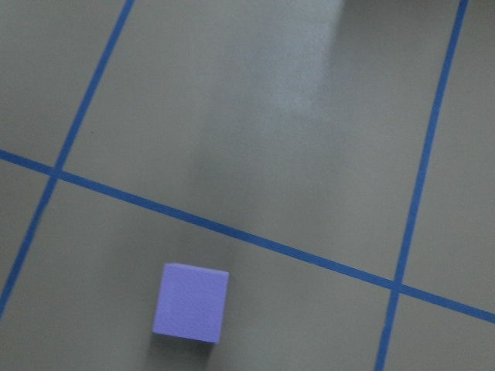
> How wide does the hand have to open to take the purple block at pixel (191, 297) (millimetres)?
60 mm
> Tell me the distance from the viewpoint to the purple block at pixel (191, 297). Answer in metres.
0.331 m
